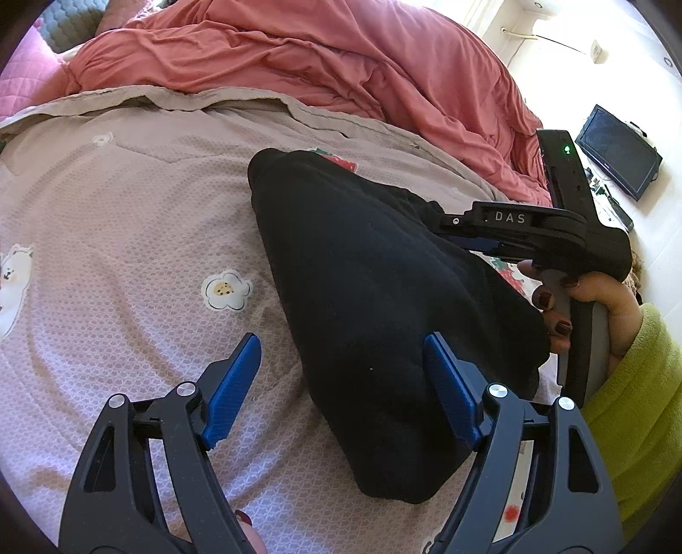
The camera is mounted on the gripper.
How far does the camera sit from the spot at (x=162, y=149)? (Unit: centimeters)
In this image, the depth of the spot at (x=162, y=149) is roughly 21 centimeters.
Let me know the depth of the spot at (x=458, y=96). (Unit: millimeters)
The camera sees the spot at (x=458, y=96) at a depth of 482 millimeters.
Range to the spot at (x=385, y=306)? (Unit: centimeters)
The range from the camera to the spot at (x=385, y=306) is 11 centimeters.
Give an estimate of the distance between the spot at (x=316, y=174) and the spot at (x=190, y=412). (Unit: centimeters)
The distance from the spot at (x=316, y=174) to the spot at (x=190, y=412) is 16 centimeters.
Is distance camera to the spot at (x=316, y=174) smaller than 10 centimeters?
No.
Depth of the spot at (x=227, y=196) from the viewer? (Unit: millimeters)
The distance between the lens and the spot at (x=227, y=196) is 207 millimeters.
